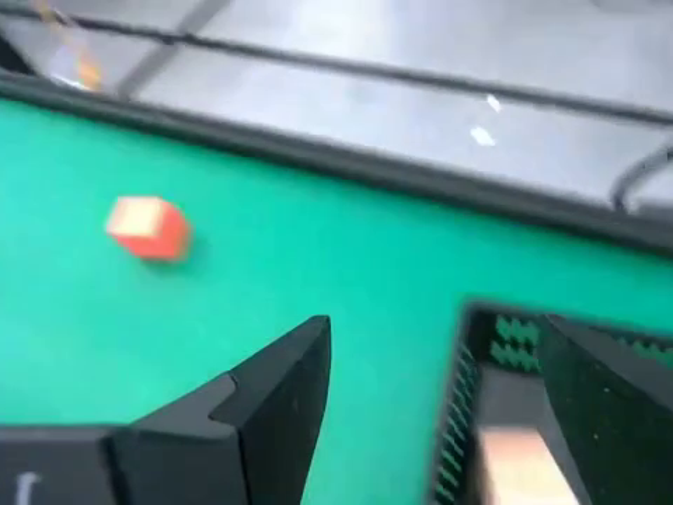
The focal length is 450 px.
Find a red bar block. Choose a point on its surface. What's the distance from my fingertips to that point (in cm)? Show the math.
Where the fingertips would meet: at (432, 332), depth ≈ 10.9 cm
Red bar block: at (149, 226), depth ≈ 29.0 cm
Forward = object depth - fingertip depth = 29.0 - 10.9 = 18.1 cm
Right of the fingertips ≈ -16.5 cm
Down from the fingertips ≈ -3.7 cm
Total distance = √(forward² + right² + down²) = √(18.1² + (-16.5)² + (-3.7)²) = 24.8 cm
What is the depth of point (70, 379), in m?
0.272
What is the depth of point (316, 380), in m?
0.089
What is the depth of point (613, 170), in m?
1.381
